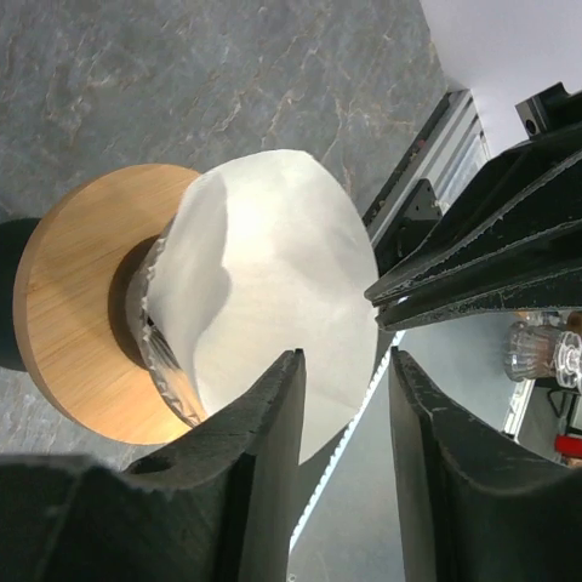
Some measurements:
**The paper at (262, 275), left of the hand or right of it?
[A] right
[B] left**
[B]

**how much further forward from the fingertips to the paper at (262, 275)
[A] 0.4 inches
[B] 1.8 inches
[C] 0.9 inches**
[C]

